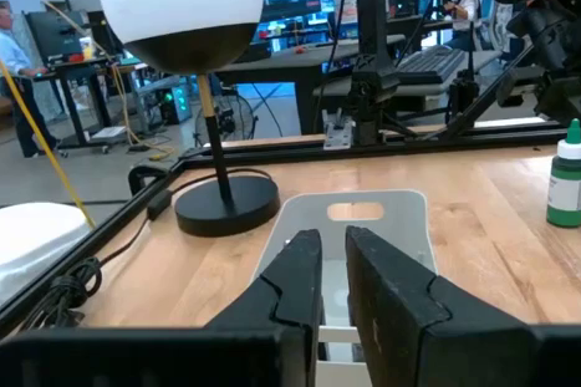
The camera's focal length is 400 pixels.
### Measuring sideways from the green-tipped bottle at pixel (x=569, y=182), which edge of the frame, left or right, could a ruler reach in the shortest distance?
[A] left [B] right
B

### If the gripper must avoid moving toward the green-tipped bottle at pixel (x=569, y=182), should it shift right or left in the camera image?
[A] left [B] right
A

